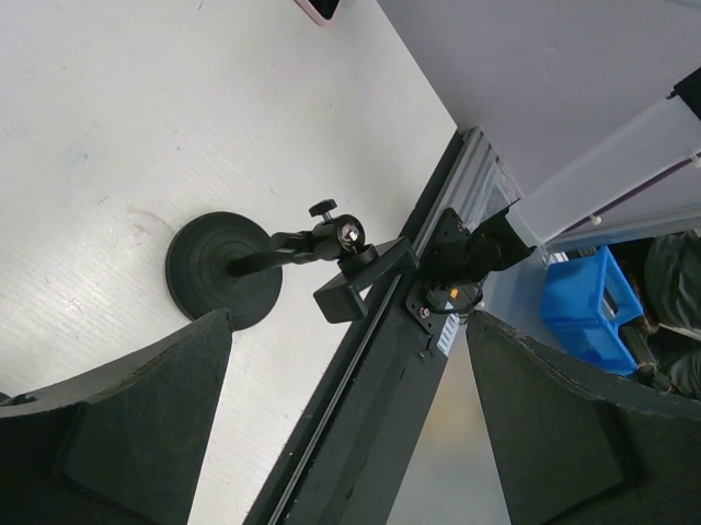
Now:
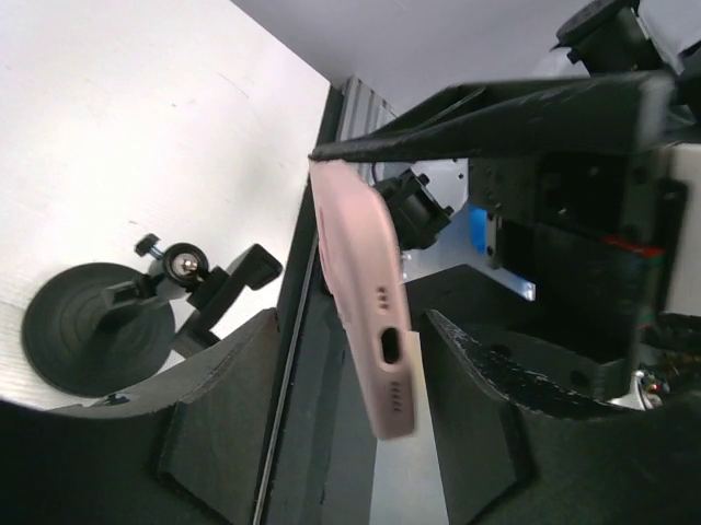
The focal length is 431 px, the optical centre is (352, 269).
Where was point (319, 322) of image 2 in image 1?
[391, 333]
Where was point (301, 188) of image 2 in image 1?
[409, 209]
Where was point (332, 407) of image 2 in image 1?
[380, 415]
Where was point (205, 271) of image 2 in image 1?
[360, 245]
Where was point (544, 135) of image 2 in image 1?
moved
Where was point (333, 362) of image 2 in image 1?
[392, 374]
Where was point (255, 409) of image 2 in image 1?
on the gripper
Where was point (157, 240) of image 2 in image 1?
[333, 206]
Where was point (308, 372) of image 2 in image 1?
[369, 375]
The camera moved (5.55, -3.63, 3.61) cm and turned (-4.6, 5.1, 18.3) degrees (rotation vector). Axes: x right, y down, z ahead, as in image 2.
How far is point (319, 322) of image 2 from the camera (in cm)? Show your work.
Match in image 1: (391, 333)
Lens distortion: small
With the camera's turn undone = (391, 333) rotated by (4.6, -5.1, -18.3) degrees = (365, 289)
Parallax in x = 365 - 319 = 46 px
Pixels from centre = 365 - 352 = 13 px
Depth = (focal length × move right - pixels from centre × move ahead) / parallax = (431 × 5.55 - 13 × 3.61) / 46 = (2392.05 - 46.93) / 46 = 2345.12 / 46 = 51.0 cm
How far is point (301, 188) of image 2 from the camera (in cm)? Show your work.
Match in image 1: (409, 209)
Lens distortion: small
With the camera's turn undone = (409, 209) rotated by (4.6, -5.1, -18.3) degrees = (344, 165)
Parallax in x = 344 - 301 = 43 px
Pixels from centre = 344 - 352 = -8 px
Depth = (focal length × move right - pixels from centre × move ahead) / parallax = (431 × 5.55 - (-8) × 3.61) / 43 = (2392.05 - (-28.88)) / 43 = 2420.93 / 43 = 56.3 cm
